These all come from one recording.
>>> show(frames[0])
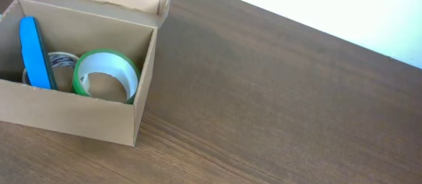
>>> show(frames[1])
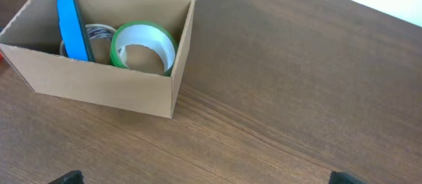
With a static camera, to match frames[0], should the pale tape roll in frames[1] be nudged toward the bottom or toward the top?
toward the bottom
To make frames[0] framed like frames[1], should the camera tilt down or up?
down
